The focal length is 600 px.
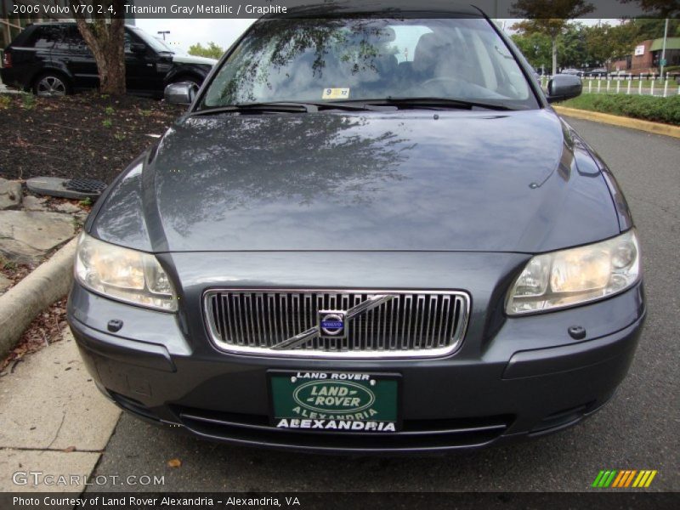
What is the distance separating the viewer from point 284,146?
226 centimetres

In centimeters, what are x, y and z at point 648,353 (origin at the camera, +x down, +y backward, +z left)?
(45, -271, -141)

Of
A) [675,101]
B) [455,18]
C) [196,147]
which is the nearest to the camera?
[196,147]

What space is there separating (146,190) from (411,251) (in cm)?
99

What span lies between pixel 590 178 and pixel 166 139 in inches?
66.1

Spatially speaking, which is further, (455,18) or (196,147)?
(455,18)

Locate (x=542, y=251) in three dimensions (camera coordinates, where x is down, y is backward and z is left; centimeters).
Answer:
(-1, -169, -57)

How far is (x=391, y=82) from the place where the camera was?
284 cm

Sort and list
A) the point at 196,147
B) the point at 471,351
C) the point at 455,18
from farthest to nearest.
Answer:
1. the point at 455,18
2. the point at 196,147
3. the point at 471,351

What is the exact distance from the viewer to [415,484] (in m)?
1.94

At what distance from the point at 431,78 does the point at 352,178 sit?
3.72ft

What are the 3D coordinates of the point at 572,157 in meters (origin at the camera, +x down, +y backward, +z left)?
(-0.36, -2.19, -0.85)

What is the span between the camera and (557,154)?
2.17 metres

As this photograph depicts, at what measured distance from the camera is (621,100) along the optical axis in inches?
482

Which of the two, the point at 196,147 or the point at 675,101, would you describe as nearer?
the point at 196,147

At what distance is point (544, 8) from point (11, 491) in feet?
99.1

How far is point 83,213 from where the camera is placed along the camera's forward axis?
420 cm

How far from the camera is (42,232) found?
149 inches

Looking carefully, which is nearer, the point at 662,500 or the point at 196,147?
the point at 662,500

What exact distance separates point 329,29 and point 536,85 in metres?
1.12

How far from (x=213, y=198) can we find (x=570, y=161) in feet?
4.17

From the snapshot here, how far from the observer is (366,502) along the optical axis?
6.11ft

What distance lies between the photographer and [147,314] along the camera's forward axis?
1751 millimetres
